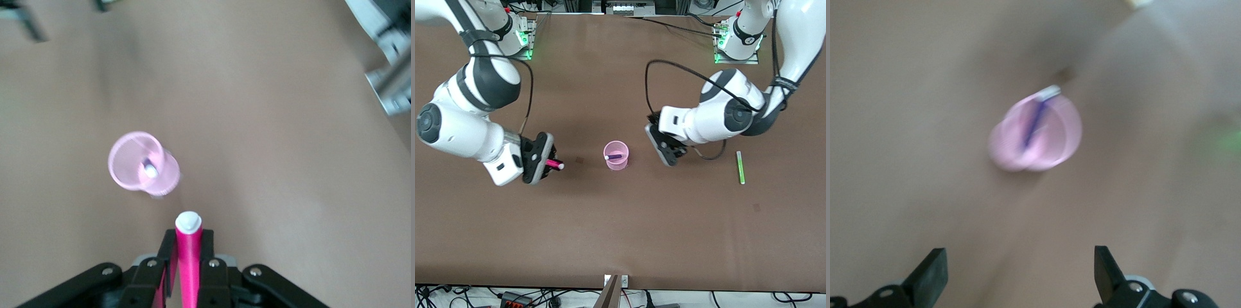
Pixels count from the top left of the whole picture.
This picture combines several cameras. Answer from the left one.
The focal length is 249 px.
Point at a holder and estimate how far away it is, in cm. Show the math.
Pixel: (132, 155)
Edge pixels: (117, 141), (168, 192)
Size in the image = √((168 - 117)² + (192 - 141)²) = 72 px
True size ≈ 12.8 cm
Distance from the camera = focal length · true size / size in the image = 249 · 12.8 / 72 = 44.3 cm
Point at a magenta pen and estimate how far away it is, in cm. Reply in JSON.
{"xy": [188, 250], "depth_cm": 14.5}
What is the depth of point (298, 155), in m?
0.433
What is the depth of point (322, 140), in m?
0.432
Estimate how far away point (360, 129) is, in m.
0.425
